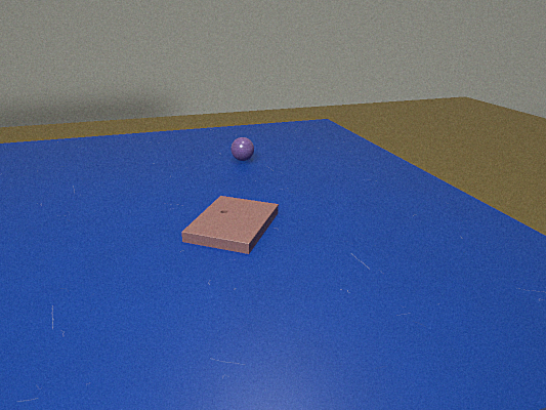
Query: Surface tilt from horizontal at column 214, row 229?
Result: 0 degrees.
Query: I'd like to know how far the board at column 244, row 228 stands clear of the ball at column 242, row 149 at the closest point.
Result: 18 cm.
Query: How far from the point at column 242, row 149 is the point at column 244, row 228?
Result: 28 cm.
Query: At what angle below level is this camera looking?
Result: 25 degrees.
